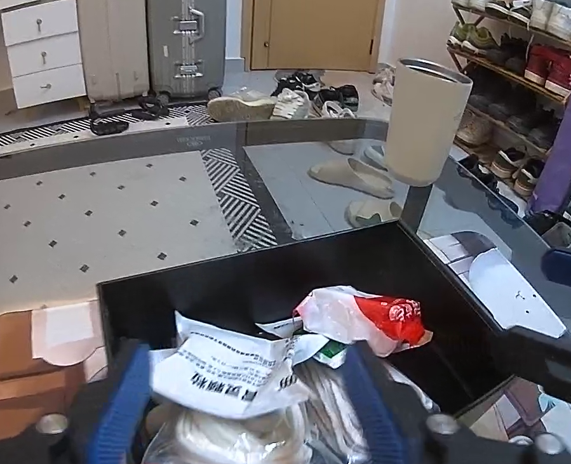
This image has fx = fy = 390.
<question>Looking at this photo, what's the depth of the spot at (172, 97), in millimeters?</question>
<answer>Estimated at 1689 mm.</answer>
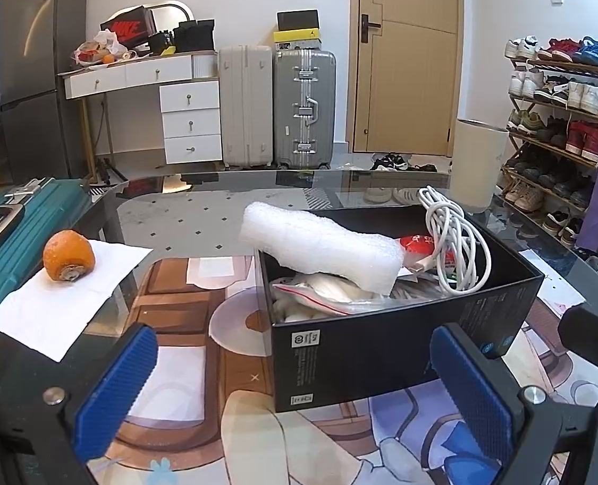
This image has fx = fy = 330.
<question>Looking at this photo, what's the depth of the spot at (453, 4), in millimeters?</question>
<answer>Estimated at 1818 mm.</answer>
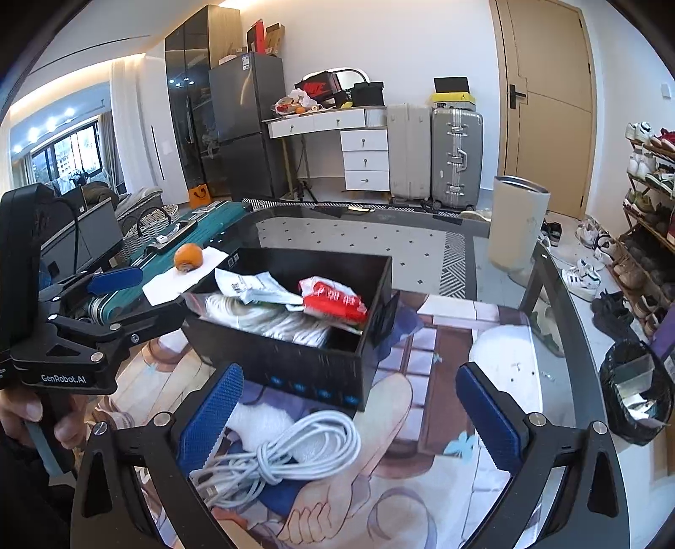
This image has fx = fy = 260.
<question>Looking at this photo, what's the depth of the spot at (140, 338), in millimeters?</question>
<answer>Estimated at 107 mm.</answer>
